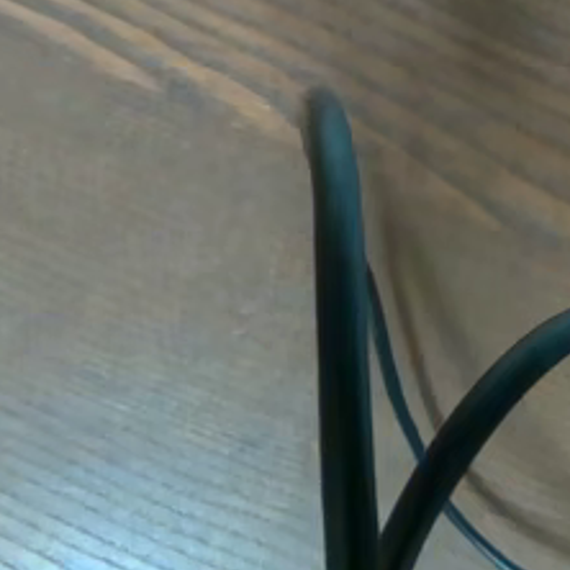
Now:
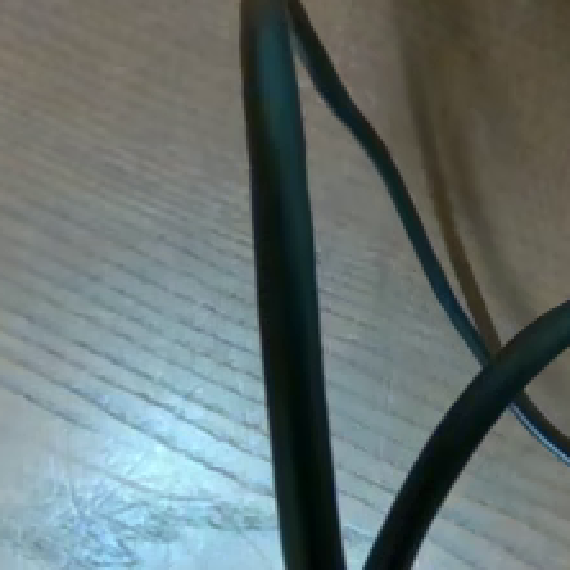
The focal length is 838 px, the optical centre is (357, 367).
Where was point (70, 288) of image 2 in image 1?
[50, 470]
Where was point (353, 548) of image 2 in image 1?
out of view
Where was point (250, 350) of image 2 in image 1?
[198, 519]
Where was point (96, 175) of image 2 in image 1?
[77, 380]
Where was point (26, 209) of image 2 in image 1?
[18, 406]
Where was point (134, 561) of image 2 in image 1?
out of view
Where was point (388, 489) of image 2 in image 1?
out of view
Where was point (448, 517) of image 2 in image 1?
out of view
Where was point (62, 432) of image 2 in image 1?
out of view
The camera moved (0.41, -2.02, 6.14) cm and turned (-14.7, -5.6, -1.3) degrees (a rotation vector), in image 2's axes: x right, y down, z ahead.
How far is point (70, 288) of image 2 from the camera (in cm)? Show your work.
Match in image 1: (50, 470)
Lens distortion: small
Corrected for the turn = (50, 470) rotated by (14.7, 5.6, 1.3) degrees = (140, 248)
Shift in x = 140 - 70 = 70 px
Pixels from centre = 140 - 357 = -217 px
Depth = (focal length · move right - pixels from centre · move ahead) / shift = (838 · 0.41 - (-217) · 6.14) / 70 = (343.58 - (-1332.38)) / 70 = 1675.96 / 70 = 23.9 cm
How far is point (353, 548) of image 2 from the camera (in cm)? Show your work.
Match in image 1: out of view, so can't triangulate
Estimated depth ≈ 25.7 cm
